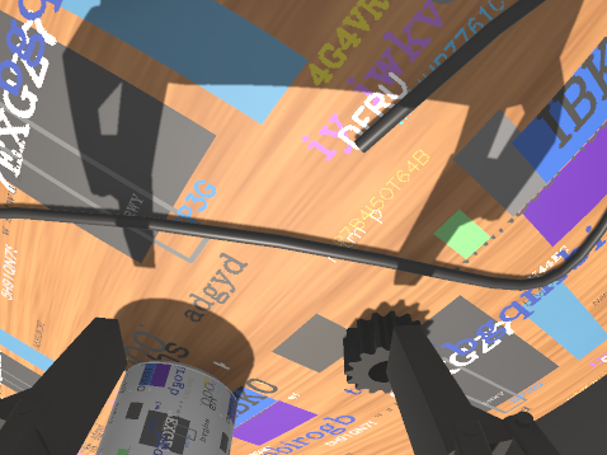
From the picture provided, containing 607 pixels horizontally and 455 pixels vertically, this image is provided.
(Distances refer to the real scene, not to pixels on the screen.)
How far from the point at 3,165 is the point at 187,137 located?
0.082 m

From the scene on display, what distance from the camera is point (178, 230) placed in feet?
0.420

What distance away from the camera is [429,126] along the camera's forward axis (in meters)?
0.109

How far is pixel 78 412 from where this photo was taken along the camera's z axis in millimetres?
84

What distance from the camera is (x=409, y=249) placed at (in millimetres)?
136

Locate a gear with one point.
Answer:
[371,351]

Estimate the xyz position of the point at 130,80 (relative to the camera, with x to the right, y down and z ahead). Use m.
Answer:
(-0.052, -0.044, 0.102)

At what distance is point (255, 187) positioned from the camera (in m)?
0.123

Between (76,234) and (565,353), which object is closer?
(76,234)

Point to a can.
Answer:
(161, 454)

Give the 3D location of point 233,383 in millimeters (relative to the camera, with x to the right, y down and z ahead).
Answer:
(-36, 82, 190)

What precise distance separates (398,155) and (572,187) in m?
0.070

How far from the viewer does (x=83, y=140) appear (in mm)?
113

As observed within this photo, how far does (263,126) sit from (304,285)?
64mm

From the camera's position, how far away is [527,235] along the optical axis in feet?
0.430

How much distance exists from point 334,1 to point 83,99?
0.082 meters

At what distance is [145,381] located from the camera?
166 mm
